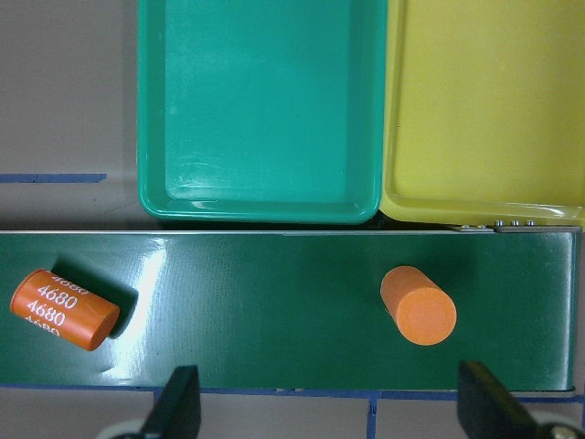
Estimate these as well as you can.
For the fingers to line up with the orange cylinder at <47, 301>, the hand should shift 23.5 centimeters left.
Depth-wise, along the approach, the orange cylinder at <47, 301> lies in front of the fingers by 21.8 centimeters.
